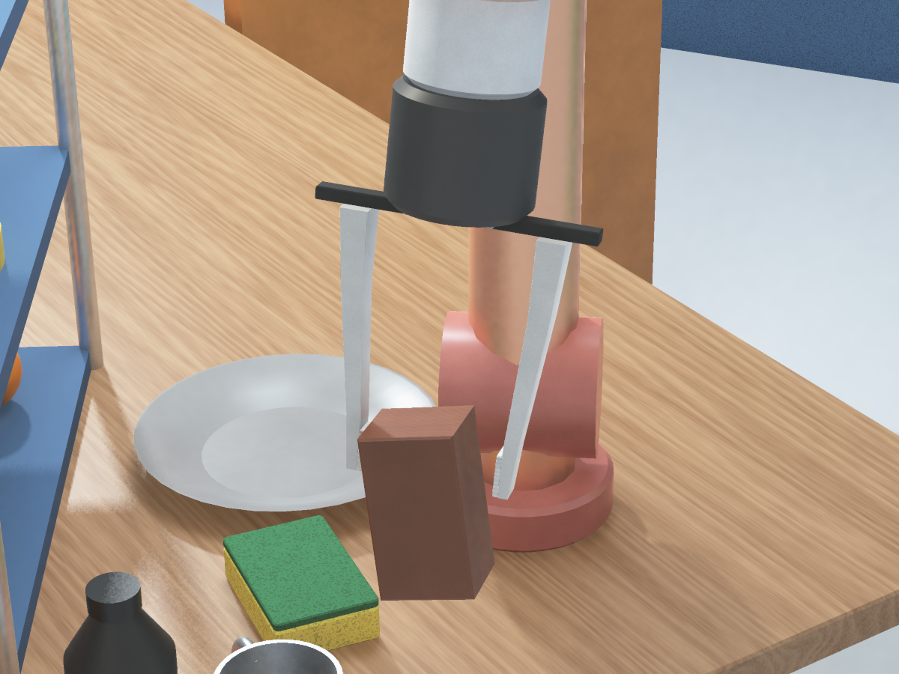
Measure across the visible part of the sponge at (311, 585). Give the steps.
Actual size ≈ 8.2 cm
Endpoints: (241, 602), (362, 573)
Size in the image = √((362 − 241)² + (602 − 573)²) = 124 px
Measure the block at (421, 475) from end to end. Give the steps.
Actual size ≈ 8.4 cm
Endpoints: (413, 407), (438, 599)
Size in the image = √((438 − 413)² + (599 − 407)²) = 194 px
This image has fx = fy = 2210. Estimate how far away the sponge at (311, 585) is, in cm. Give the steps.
Depth = focal length × actual size / size in the image = 2210 × 8.2 / 124 = 146.1 cm
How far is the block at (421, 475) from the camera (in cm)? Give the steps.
Depth = focal length × actual size / size in the image = 2210 × 8.4 / 194 = 95.7 cm
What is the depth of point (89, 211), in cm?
198.4
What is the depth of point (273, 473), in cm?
158.3
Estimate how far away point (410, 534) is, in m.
0.955
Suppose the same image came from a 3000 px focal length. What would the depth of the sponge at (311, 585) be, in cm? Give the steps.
Depth = focal length × actual size / size in the image = 3000 × 8.2 / 124 = 198.4 cm
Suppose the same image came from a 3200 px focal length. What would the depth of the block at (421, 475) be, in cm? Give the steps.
Depth = focal length × actual size / size in the image = 3200 × 8.4 / 194 = 138.6 cm
